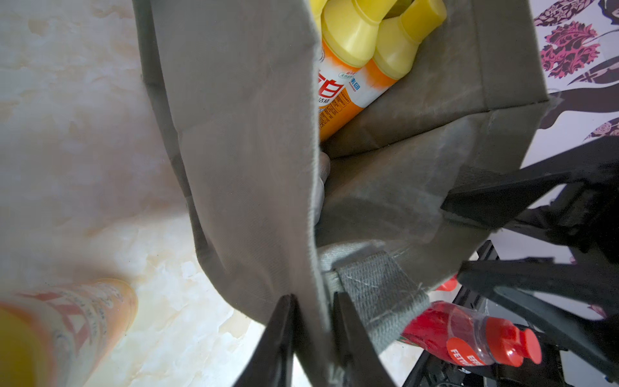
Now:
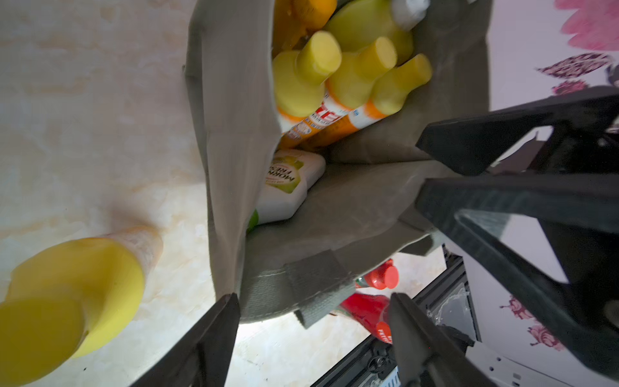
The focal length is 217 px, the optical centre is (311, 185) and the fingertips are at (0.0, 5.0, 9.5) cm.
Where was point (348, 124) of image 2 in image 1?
[348, 105]
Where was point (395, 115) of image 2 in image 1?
[403, 79]
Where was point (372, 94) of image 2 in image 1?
[376, 50]
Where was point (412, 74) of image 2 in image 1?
[424, 13]
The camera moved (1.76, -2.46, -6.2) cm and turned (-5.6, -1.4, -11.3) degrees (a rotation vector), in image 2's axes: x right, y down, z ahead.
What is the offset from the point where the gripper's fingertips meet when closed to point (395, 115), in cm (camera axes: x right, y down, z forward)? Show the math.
In image 1: (403, 79)
Lens distortion: small
Without the rotation = (403, 79) rotated by (5.6, 1.4, 11.3) degrees = (437, 72)
Parallax in y = 72 − 115 = -43 px
Pixels from centre = 72 − 185 = -113 px
Depth = (focal length × move down − pixels from centre × move ahead) / parallax = (217 × (-2.46) − (-113) × (-6.2)) / (-43) = (-533.82 − 700.6) / (-43) = -1234.42 / (-43) = 28.7 cm
Right of the camera ≈ 11.1 cm
Down from the camera ≈ -8.8 cm
Offset = (right, down, depth) − fingertips = (11.1, -8.8, 28.7) − (0.0, 5.0, 9.5) = (11.1, -13.8, 19.2) cm
Is that point where the fingertips would close? no
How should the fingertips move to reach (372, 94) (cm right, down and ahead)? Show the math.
In image 1: (376, 50)
Lens distortion: small
Without the rotation = (376, 50) rotated by (5.6, 1.4, 11.3) degrees = (416, 35)
Parallax in y = 35 − 94 = -59 px
Pixels from centre = 35 − 185 = -150 px
Depth = (focal length × move down − pixels from centre × move ahead) / parallax = (217 × (-2.46) − (-150) × (-6.2)) / (-59) = (-533.82 − 930) / (-59) = -1463.82 / (-59) = 24.8 cm
Right of the camera ≈ 6.9 cm
Down from the camera ≈ -9.7 cm
Offset = (right, down, depth) − fingertips = (6.9, -9.7, 24.8) − (0.0, 5.0, 9.5) = (6.9, -14.7, 15.3) cm
Is that point where the fingertips would close? no
